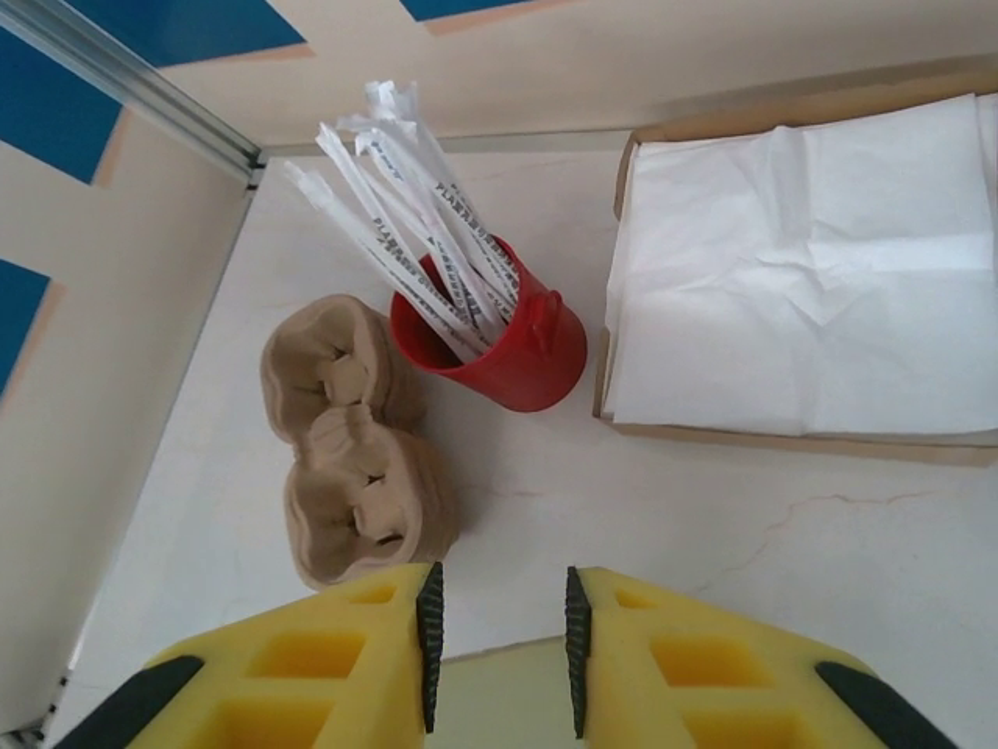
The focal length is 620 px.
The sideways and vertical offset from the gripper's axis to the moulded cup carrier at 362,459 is 9.9 cm left and 17.7 cm down.
